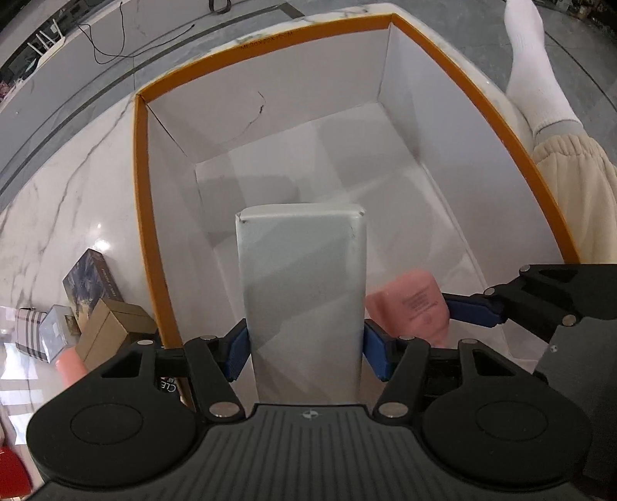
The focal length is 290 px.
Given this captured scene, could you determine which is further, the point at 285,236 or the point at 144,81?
the point at 144,81

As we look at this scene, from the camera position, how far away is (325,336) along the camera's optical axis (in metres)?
0.129

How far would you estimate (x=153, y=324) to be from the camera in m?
0.222

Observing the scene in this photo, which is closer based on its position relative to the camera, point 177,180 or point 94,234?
point 177,180

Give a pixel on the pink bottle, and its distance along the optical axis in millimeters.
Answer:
(413,305), 165 millimeters

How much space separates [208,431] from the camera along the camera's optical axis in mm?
53

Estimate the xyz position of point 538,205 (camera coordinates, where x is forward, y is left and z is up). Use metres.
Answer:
(0.133, -0.138, 0.031)

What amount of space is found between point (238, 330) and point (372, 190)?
0.178m

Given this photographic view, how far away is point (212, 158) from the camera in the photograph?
26.4cm

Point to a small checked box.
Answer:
[31,332]

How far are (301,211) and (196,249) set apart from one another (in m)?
0.109

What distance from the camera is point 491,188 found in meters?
0.173

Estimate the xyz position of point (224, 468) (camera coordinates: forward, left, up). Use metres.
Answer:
(0.042, 0.016, -0.040)

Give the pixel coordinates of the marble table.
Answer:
[66, 193]

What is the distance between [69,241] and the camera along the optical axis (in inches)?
10.40

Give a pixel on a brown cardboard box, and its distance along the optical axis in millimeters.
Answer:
[112,332], 174 millimeters

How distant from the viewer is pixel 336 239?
12.2 centimetres

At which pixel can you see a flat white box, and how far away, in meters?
[303,278], 0.124 meters

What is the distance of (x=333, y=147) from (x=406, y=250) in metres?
0.119

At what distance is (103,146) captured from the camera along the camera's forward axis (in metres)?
0.296

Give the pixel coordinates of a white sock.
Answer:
(536, 73)

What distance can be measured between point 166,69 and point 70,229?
103.4cm

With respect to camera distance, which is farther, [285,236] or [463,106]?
[463,106]
